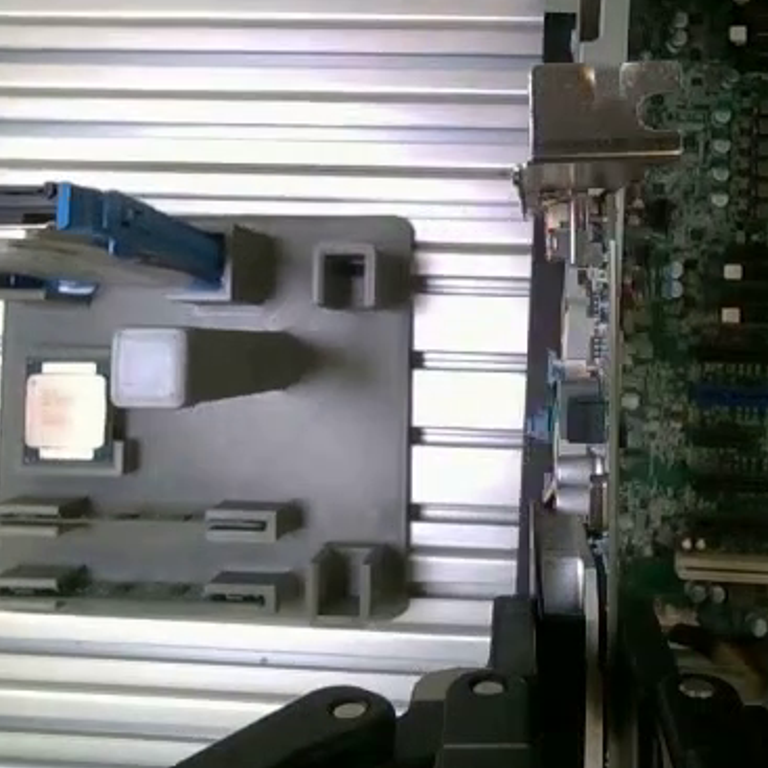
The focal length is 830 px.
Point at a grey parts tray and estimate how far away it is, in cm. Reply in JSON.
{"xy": [298, 469], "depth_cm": 41.9}
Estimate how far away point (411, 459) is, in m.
0.420
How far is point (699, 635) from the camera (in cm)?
37.7
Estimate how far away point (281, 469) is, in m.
0.419
